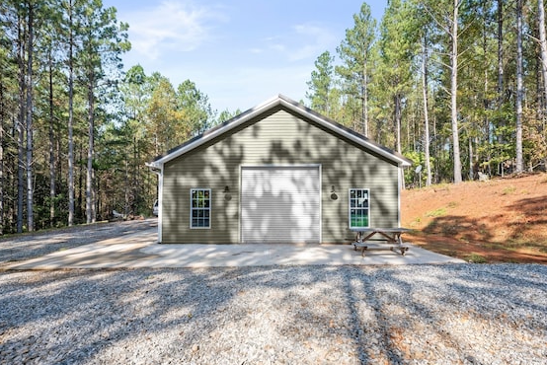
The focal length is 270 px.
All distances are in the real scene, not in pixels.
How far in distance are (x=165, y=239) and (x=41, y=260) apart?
369cm

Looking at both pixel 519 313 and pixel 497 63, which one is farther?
pixel 497 63

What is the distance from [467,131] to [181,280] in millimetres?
27456

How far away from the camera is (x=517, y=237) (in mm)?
9864

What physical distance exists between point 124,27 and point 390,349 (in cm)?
2594

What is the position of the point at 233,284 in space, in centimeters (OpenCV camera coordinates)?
(-80, 208, 544)

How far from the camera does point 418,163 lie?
31.5m

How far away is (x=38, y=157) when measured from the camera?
29.7 metres

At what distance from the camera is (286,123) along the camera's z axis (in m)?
10.9

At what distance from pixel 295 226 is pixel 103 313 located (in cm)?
735

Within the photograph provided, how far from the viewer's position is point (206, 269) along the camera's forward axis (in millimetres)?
6762

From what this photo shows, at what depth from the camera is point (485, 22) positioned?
22.2 m

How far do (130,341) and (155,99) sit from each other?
101 ft

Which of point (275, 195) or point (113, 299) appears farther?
point (275, 195)

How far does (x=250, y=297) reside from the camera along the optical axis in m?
4.67

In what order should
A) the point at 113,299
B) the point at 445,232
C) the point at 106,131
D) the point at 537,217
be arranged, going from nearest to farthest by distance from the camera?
the point at 113,299 < the point at 537,217 < the point at 445,232 < the point at 106,131

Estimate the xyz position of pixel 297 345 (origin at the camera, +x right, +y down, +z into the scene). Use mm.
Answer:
(289, 1925, 3111)

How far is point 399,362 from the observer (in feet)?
9.06

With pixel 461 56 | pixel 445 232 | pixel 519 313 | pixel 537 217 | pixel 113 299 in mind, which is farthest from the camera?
pixel 461 56

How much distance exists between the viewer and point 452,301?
4.27 metres

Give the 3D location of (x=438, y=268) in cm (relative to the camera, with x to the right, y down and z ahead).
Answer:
(395, 206, 628)

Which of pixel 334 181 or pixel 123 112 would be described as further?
pixel 123 112

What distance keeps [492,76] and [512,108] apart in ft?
34.8
